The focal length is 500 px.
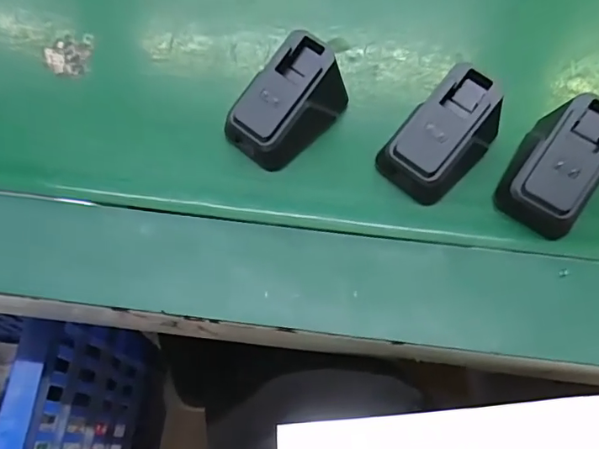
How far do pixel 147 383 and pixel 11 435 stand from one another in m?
0.319

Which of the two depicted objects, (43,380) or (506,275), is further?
(43,380)

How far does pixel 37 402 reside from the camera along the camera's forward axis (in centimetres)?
30.9

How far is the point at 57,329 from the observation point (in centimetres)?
33.2

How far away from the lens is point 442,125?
0.257 metres

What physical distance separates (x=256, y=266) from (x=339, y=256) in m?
0.041

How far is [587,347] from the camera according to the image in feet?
0.793

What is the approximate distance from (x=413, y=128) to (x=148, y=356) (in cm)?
46.2

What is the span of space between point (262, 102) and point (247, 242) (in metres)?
0.075

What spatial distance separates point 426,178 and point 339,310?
0.268 feet

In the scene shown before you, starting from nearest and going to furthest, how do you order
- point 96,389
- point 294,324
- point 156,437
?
point 294,324
point 96,389
point 156,437

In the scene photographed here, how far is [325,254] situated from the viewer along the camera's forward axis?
0.248m

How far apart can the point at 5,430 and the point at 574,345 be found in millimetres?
317

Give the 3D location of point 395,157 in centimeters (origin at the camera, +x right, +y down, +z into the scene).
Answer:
(5.1, -3.5, 26.3)

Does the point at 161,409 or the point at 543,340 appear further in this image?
the point at 161,409

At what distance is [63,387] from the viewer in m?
0.380

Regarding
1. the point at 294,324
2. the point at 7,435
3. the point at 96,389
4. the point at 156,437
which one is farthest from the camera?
the point at 156,437

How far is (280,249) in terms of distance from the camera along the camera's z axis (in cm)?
24.9

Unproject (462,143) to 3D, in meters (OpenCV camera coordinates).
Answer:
(0.083, -0.041, 0.255)

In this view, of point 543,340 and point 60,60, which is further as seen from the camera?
point 60,60

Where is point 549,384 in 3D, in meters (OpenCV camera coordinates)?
(0.135, 0.086, 0.269)

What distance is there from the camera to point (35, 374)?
1.017ft

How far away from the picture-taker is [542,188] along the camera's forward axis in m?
0.252
